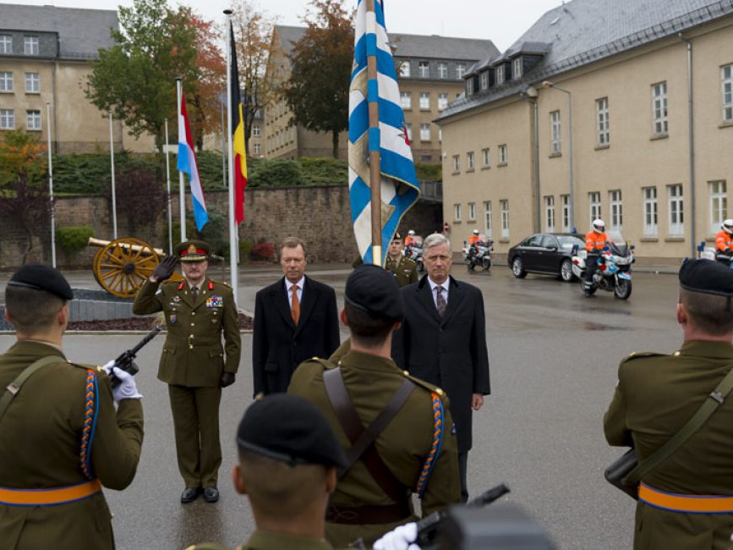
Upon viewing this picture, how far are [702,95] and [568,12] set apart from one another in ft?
50.3

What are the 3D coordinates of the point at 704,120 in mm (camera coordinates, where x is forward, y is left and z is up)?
(32387, -12832, 5855)

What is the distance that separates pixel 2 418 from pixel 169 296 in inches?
139

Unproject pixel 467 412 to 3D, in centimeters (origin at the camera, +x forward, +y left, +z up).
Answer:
(535, -63, -86)

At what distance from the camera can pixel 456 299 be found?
5414 millimetres

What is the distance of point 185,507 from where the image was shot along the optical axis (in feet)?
19.2

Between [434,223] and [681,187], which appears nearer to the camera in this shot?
[681,187]

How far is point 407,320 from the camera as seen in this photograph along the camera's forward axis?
537cm

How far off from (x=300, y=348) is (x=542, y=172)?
3836 cm

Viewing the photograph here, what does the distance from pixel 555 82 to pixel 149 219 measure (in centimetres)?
2343

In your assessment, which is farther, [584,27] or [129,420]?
[584,27]

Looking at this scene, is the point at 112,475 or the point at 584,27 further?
the point at 584,27

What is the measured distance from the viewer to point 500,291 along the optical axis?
2430 centimetres

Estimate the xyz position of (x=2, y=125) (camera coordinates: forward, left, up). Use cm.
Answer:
(6333, 2689, 1101)

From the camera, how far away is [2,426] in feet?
9.74

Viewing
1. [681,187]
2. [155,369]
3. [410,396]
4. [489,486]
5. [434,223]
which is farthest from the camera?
[434,223]

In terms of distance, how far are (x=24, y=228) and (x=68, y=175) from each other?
750cm

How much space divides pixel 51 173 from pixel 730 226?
43368mm

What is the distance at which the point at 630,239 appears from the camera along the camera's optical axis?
121 ft

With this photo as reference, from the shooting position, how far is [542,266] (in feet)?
93.8

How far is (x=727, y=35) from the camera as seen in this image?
103 feet

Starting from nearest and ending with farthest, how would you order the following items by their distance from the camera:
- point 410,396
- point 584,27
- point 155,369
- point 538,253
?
point 410,396 → point 155,369 → point 538,253 → point 584,27

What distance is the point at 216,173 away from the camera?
182ft
